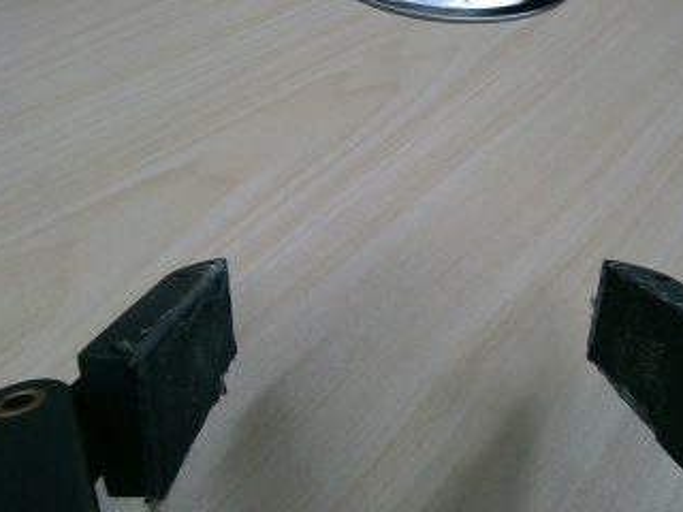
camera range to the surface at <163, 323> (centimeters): 7.1
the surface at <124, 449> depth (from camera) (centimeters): 6.6
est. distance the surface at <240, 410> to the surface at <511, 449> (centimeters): 6.8
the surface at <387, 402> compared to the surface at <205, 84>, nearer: surface at <387, 402>
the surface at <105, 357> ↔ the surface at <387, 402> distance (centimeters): 7.5
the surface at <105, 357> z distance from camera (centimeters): 6.2
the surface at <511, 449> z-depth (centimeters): 11.1
